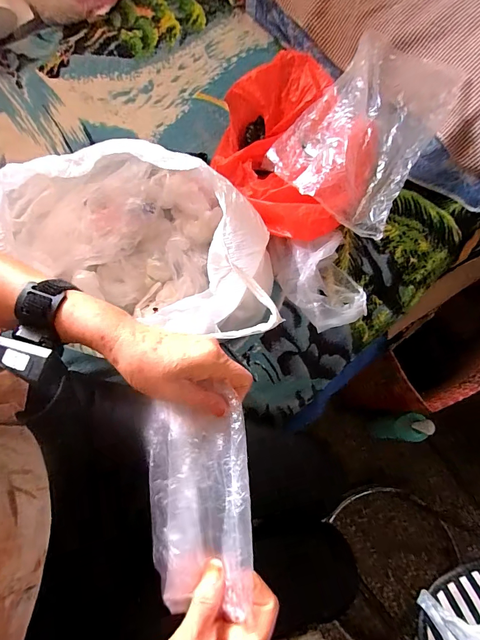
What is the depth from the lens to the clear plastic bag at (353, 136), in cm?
52.9
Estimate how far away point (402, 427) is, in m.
0.803
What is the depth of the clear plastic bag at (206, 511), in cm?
30.4
